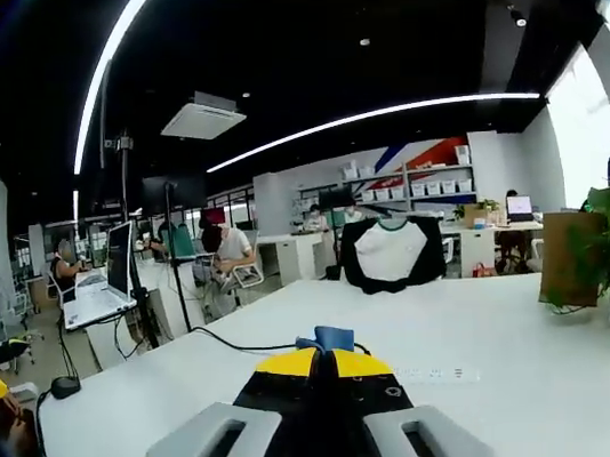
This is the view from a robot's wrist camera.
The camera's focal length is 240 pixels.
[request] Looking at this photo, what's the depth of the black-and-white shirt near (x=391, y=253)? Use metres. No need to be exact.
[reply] Approximately 0.99 metres.
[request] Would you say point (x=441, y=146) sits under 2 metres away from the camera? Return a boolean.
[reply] False
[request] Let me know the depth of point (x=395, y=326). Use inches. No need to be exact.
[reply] Approximately 21 inches.
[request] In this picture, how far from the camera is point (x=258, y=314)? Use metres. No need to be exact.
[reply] Approximately 0.75 metres.
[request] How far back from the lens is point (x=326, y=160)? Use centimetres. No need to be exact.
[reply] Approximately 570 centimetres.
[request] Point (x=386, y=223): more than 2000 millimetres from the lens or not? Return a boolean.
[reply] False
